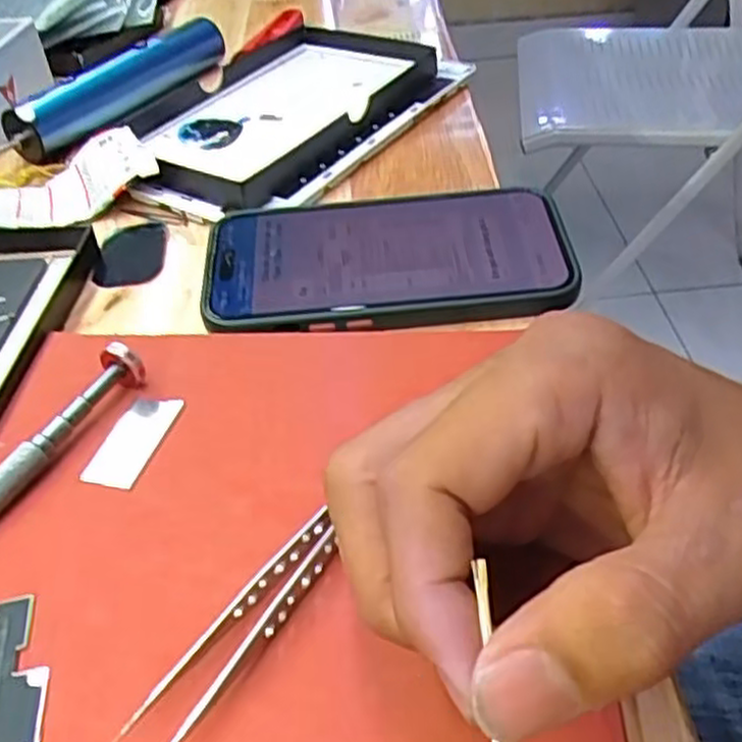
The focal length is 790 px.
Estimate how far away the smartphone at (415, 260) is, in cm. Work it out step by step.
Edges: (204, 279), (573, 248)
Physical size parallel to the image plane ≈ 15.2 cm
Size in pixels = √((573 − 204)² + (279 − 248)²) = 370 px
Distance = focal length × physical size / size in pixels = 790 × 15.2 / 370 = 32.5 cm
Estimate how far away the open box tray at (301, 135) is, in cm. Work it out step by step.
Edges: (137, 200), (435, 49)
Physical size parallel to the image plane ≈ 18.7 cm
Size in pixels = √((435 − 137)² + (200 − 49)²) = 334 px
Distance = focal length × physical size / size in pixels = 790 × 18.7 / 334 = 44.2 cm
